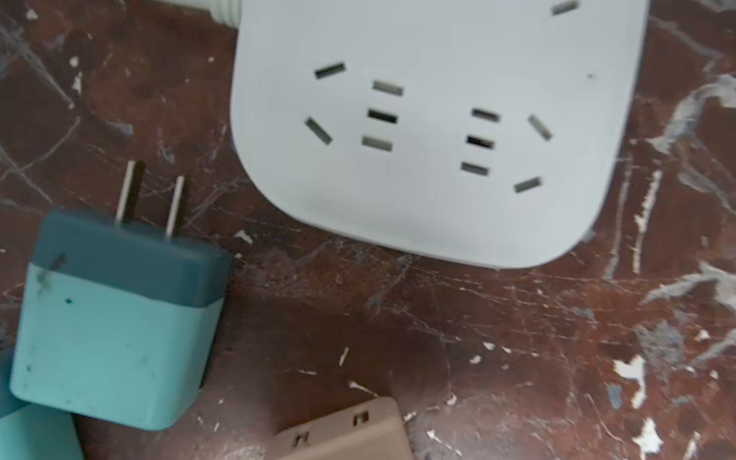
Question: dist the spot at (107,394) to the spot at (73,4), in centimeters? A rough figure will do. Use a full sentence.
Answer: The Euclidean distance from the spot at (107,394) to the spot at (73,4) measures 10 centimeters.

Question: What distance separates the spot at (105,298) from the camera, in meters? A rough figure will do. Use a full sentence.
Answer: The estimated depth of the spot at (105,298) from the camera is 0.12 meters.

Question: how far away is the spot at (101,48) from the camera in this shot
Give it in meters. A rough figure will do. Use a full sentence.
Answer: Relative to the camera, the spot at (101,48) sits at a depth of 0.14 meters.

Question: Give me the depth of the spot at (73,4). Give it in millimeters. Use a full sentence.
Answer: Along the camera's viewing axis, the spot at (73,4) is 144 millimeters out.

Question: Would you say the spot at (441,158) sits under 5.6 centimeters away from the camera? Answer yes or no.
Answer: No

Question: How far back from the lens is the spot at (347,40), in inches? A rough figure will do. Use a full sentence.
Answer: The spot at (347,40) sits 5 inches from the camera.

